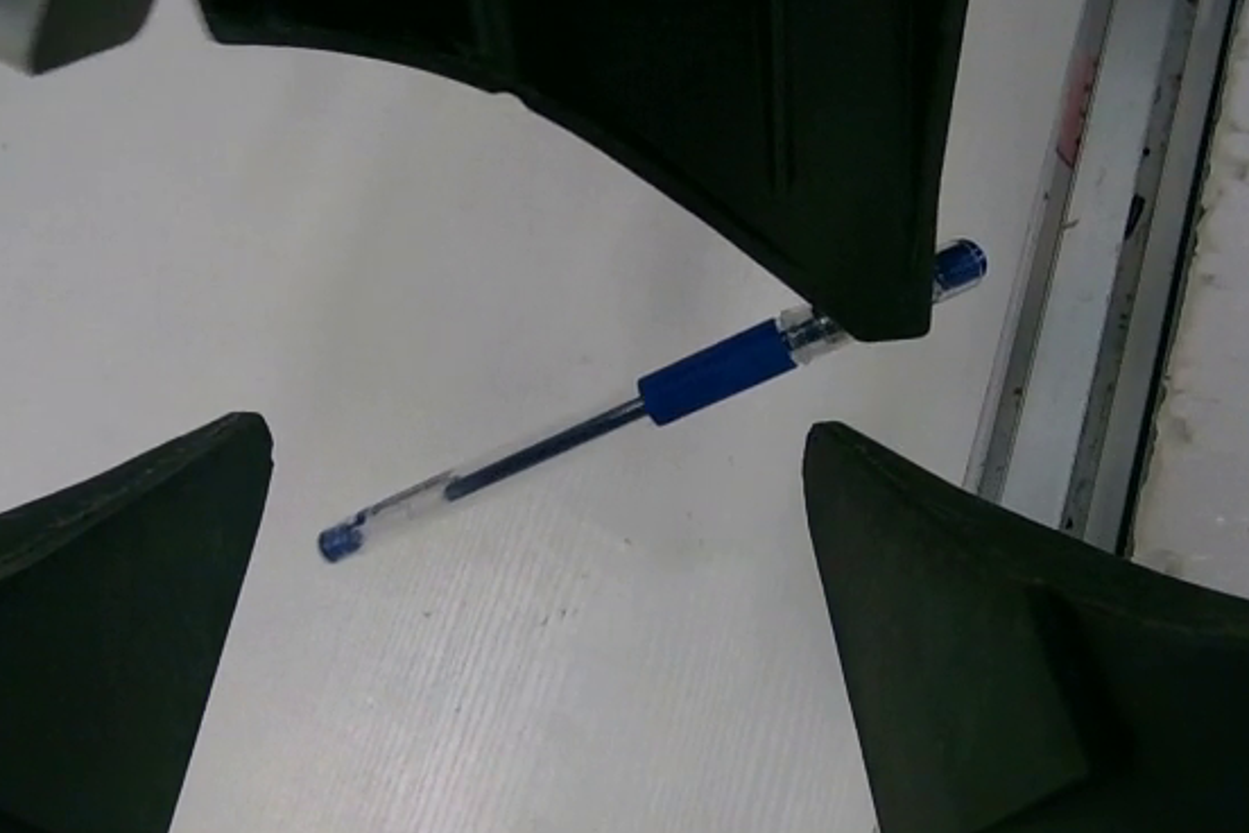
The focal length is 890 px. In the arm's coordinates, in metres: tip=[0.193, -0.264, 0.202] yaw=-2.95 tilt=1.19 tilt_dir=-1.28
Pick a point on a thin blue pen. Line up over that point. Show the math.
Thin blue pen: pixel (802, 333)
Spot straight below the gripper: (674, 525)
Offset right in the image ≈ 0.046 m
Offset up in the image ≈ 0.019 m
Image right, in the arm's axes = (cos(yaw), sin(yaw)) = (cos(-2.95), sin(-2.95)) = (-0.982, -0.190)
Image up, in the arm's axes = (-sin(yaw), cos(yaw)) = (0.190, -0.982)
Move = offset right × image right + offset up × image up = 0.046 × (-0.982, -0.190) + 0.019 × (0.190, -0.982) = (-0.042, -0.027) m
Goal = tip + move = (0.193, -0.264) + (-0.042, -0.027) = (0.151, -0.291) m
Length of the move = √((-0.042)² + (-0.027)²) = 0.050 m
Already lined up (within 0.02 m)? 0.050 ≥ 0.02, so no
